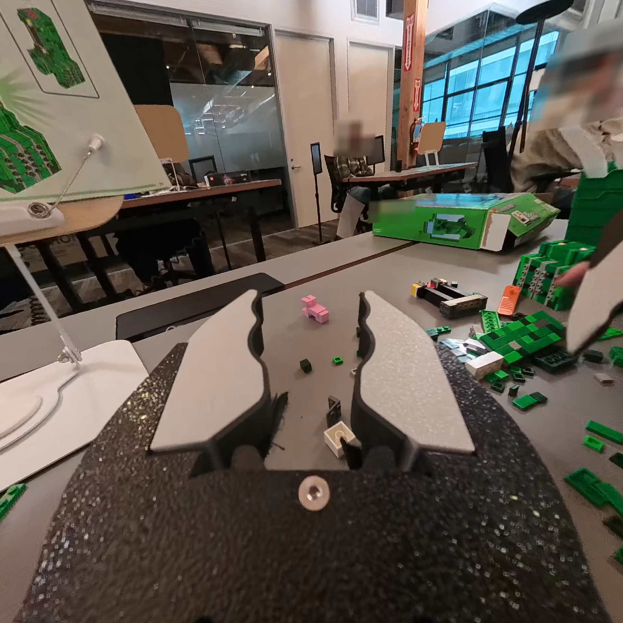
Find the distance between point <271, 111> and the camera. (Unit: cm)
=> Maybe 348.5 centimetres.
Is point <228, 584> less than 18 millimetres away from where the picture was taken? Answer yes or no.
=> no
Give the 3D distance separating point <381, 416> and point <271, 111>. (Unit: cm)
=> Just about 438.9 centimetres.
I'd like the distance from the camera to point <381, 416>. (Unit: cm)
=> 6.8 centimetres, roughly.
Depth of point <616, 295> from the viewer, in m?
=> 0.154 metres or so.
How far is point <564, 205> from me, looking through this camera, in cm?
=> I'd say 126.8 centimetres.
